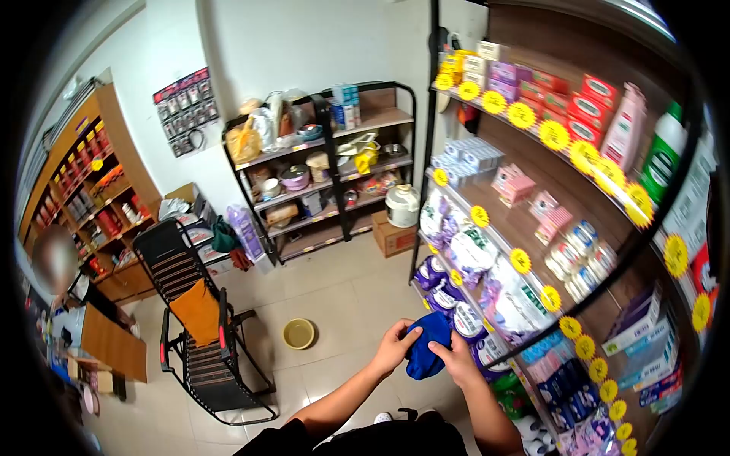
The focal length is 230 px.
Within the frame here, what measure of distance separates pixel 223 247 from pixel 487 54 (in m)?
2.134

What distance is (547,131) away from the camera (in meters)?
0.424

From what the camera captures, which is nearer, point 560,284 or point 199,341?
point 560,284

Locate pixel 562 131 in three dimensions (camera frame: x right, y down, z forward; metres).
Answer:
(0.461, -0.223, 0.384)

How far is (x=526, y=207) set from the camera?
0.809 metres

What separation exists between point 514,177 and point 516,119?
42.7 centimetres

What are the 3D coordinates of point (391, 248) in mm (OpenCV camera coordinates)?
(184, 214, 2026)

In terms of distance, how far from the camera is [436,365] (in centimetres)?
43.1

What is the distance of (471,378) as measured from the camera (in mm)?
357

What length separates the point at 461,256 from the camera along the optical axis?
3.527ft

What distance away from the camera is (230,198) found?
1.564m

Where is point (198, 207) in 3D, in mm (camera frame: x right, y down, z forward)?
(-1462, -142, 1584)

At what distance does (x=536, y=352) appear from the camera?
28.50 inches

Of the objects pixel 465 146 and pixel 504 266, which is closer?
pixel 504 266

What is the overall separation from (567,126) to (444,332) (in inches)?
23.10

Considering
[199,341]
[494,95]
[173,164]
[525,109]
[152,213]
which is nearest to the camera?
[525,109]

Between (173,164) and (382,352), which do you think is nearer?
(382,352)

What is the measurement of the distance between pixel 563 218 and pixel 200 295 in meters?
1.942

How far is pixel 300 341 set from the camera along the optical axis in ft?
5.045

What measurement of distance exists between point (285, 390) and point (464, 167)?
1784mm

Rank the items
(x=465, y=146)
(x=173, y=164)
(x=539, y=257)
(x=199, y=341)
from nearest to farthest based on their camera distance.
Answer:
1. (x=539, y=257)
2. (x=465, y=146)
3. (x=199, y=341)
4. (x=173, y=164)

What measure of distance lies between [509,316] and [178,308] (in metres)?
1.942

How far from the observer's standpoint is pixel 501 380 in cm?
109.7
